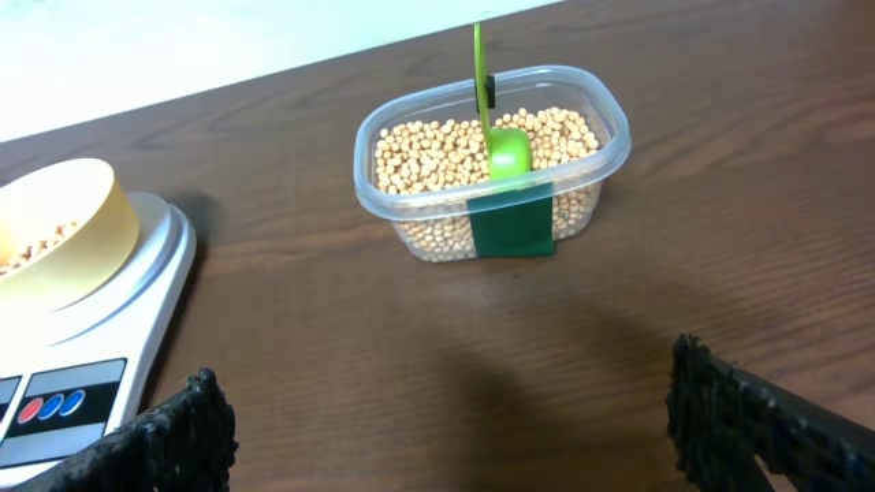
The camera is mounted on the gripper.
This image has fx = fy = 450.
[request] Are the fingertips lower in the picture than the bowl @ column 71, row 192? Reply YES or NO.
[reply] YES
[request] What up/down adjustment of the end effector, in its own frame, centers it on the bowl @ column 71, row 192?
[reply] 32 millimeters down
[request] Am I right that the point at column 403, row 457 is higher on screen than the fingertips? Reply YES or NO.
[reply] NO
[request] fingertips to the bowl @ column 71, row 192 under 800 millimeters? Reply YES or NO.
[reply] YES
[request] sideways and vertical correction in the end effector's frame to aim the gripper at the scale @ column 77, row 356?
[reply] 227 millimeters to the left / 110 millimeters down
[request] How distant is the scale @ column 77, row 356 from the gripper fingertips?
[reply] about 294 millimeters
